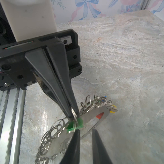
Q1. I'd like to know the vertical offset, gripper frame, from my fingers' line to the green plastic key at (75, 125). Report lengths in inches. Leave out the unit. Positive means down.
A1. -0.3

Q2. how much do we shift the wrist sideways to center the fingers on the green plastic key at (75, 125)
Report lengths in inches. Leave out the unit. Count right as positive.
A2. -0.4

